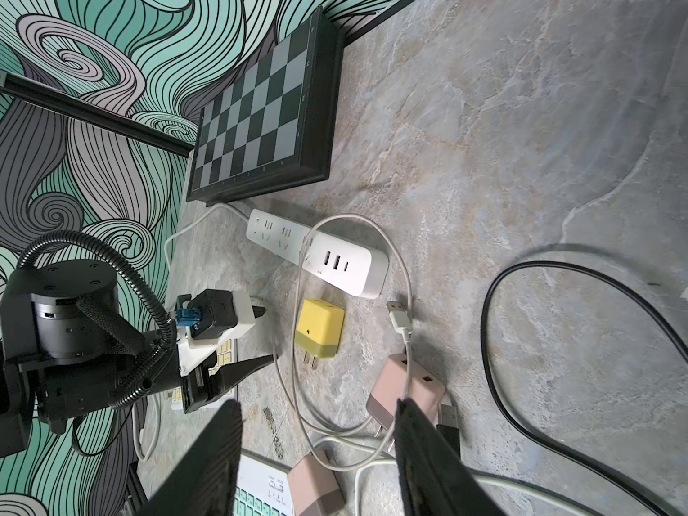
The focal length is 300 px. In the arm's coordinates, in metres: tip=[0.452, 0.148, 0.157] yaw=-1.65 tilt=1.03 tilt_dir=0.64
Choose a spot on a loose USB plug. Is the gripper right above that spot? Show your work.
Loose USB plug: pixel (398, 314)
Spot straight below the gripper: (489, 370)
Gap right in the image ≈ -0.057 m
Gap up in the image ≈ 0.034 m
Image right, in the arm's axes = (cos(yaw), sin(yaw)) = (cos(-1.65), sin(-1.65)) = (-0.079, -0.997)
Image up, in the arm's axes = (-sin(yaw), cos(yaw)) = (0.997, -0.079)
Move = gap right · image right + gap up · image up = -0.057 · (-0.079, -0.997) + 0.034 · (0.997, -0.079) = (0.038, 0.054) m
Goal = tip + move = (0.452, 0.148) + (0.038, 0.054) = (0.490, 0.202) m
Distance to move = √(0.038² + 0.054²) = 0.066 m
Lined up (within 0.02 m)? 0.066 ≥ 0.02, so no
